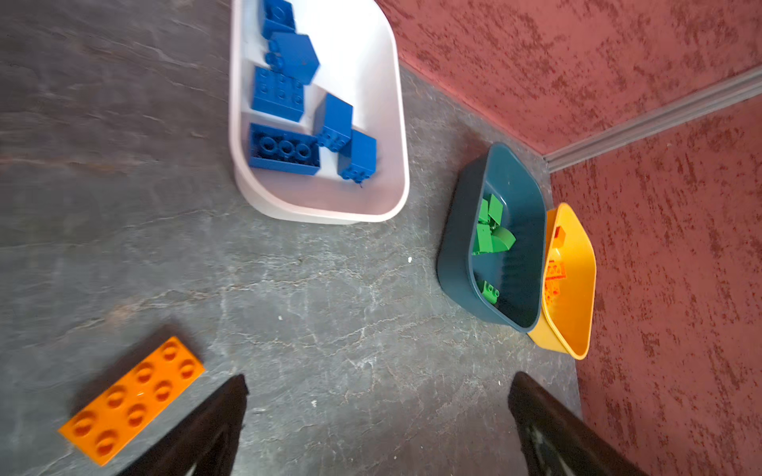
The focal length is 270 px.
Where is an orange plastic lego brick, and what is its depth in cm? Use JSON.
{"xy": [109, 422], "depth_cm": 15.9}
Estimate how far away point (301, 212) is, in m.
0.204
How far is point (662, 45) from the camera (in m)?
0.407
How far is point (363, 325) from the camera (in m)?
0.291
